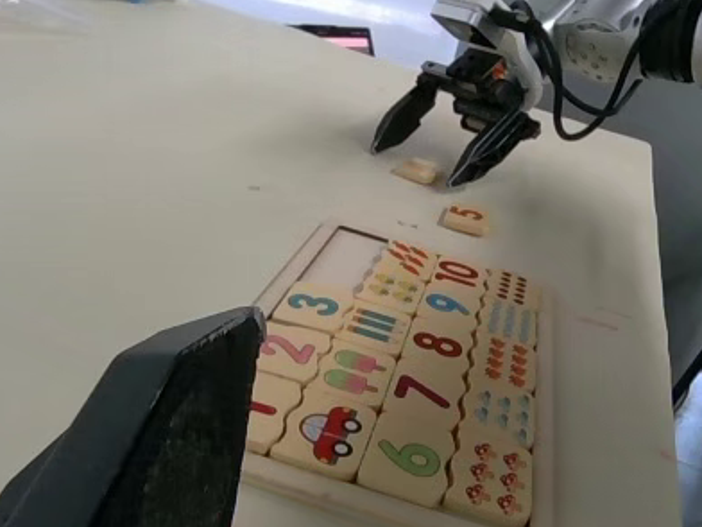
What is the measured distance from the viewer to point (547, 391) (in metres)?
0.29

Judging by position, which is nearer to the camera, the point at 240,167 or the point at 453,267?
the point at 453,267

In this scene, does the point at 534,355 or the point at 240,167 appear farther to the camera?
the point at 240,167

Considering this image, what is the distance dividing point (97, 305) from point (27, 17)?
436mm

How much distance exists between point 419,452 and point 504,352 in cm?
8.5

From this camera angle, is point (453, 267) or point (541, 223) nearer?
point (453, 267)

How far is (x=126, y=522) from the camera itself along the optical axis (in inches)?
2.49

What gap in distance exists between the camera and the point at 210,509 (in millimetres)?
83

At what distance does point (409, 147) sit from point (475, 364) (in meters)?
0.29

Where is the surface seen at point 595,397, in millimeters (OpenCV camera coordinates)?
(108, 59, 302)

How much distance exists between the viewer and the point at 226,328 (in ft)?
0.30

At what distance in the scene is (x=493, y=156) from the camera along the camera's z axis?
499 millimetres

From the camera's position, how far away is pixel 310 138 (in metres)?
0.52

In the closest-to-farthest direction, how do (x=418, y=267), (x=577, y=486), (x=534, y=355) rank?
(x=577, y=486)
(x=534, y=355)
(x=418, y=267)

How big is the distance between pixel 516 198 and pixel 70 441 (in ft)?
1.54

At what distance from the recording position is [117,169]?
39.6 centimetres

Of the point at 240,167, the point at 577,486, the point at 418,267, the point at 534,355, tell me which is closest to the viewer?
the point at 577,486

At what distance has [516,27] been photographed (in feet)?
1.55

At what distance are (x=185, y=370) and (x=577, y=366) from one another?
27.4cm

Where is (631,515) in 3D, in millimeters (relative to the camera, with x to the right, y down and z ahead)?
(99, 89, 239)

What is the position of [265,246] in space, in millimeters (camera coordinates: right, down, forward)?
(-41, -9, 356)

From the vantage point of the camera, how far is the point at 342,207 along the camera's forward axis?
0.42 m

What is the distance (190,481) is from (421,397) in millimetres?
197
